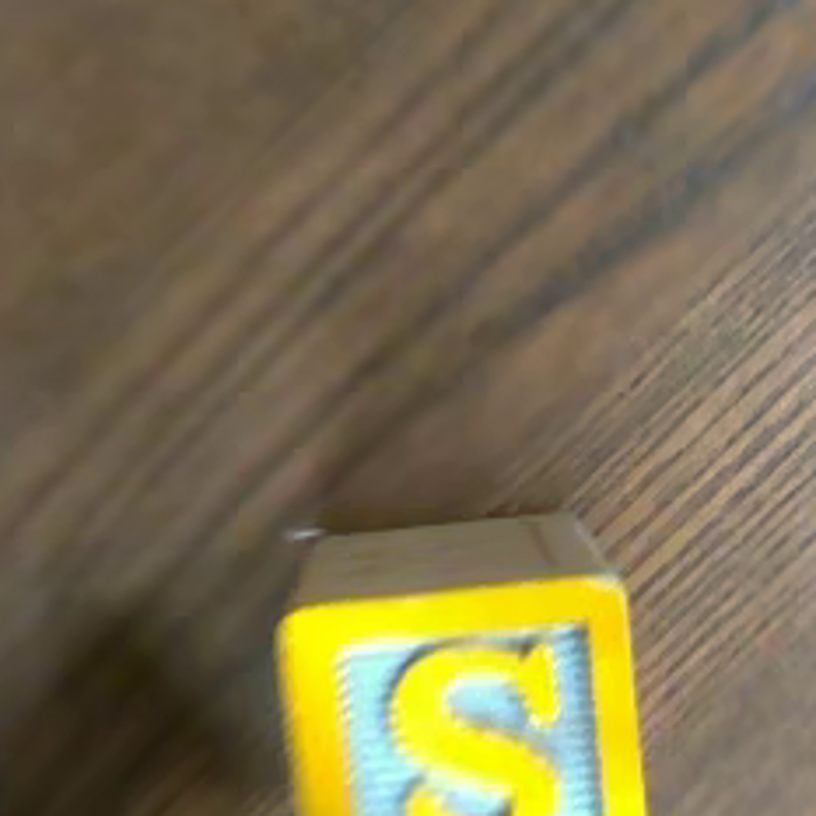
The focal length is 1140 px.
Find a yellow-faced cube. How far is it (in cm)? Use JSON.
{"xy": [457, 642], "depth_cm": 9.9}
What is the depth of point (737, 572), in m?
0.13
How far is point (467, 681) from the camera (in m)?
0.10
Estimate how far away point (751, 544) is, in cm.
13.2
